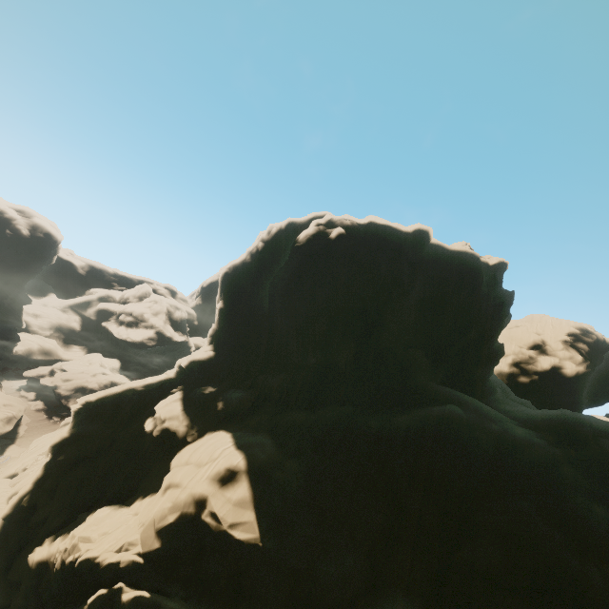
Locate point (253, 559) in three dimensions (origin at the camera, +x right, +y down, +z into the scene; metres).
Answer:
(-3.18, 15.98, 19.05)

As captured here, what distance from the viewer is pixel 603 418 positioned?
66312 mm

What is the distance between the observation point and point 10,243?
64750 mm

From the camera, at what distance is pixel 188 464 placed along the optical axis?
23797mm

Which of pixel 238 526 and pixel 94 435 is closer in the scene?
pixel 238 526

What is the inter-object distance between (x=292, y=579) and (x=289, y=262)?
25.1 metres

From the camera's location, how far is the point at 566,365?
262 ft

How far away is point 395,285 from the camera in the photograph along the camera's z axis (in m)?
32.4

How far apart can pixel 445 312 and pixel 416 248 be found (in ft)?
26.3

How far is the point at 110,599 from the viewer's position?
18.2 metres

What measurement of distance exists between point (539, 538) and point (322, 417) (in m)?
16.6

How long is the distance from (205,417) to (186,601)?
41.5 ft

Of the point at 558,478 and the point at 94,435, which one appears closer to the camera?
the point at 558,478

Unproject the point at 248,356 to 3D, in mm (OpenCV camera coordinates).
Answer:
(-6250, 5823, 34188)

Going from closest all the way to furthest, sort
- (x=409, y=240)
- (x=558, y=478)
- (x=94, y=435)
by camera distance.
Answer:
(x=558, y=478) → (x=94, y=435) → (x=409, y=240)

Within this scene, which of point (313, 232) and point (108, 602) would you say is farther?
point (313, 232)

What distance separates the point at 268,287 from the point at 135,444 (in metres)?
19.4

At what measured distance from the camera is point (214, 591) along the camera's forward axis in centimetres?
1931

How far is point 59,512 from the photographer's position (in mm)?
24906

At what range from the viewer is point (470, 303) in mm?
35000

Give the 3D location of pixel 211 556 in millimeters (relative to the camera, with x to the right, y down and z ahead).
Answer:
(-5918, 16053, 19422)

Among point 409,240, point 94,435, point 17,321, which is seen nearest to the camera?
point 94,435

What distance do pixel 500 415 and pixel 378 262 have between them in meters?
18.6
